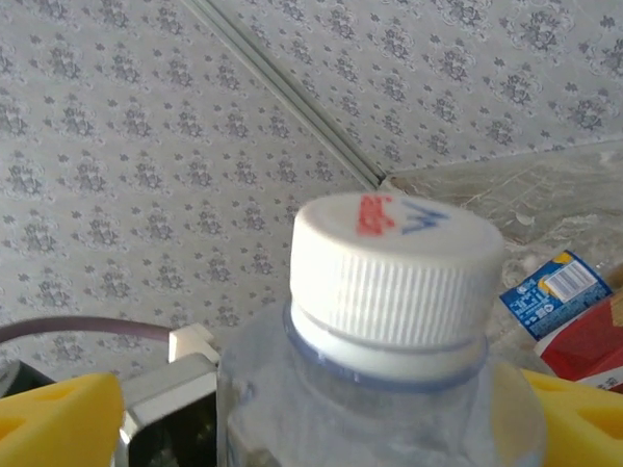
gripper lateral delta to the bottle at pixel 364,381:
0.012 metres to the right
